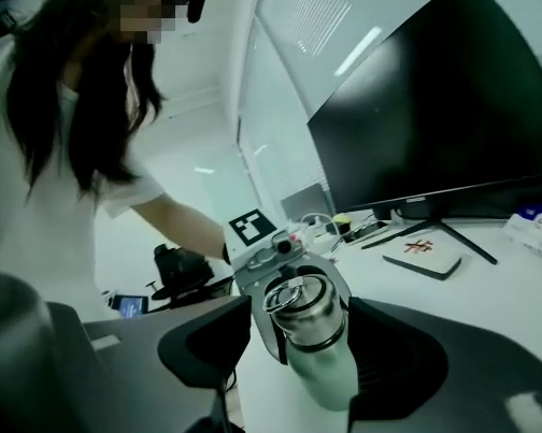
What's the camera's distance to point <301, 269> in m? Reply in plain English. 0.20 meters, roughly.
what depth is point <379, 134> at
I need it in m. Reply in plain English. Point <379, 134> sits about 0.31 meters away.
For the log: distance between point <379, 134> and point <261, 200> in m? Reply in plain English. I get 2.32 meters.
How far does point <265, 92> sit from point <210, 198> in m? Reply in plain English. 1.96 meters
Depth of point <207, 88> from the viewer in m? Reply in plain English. I'd say 2.41 meters.
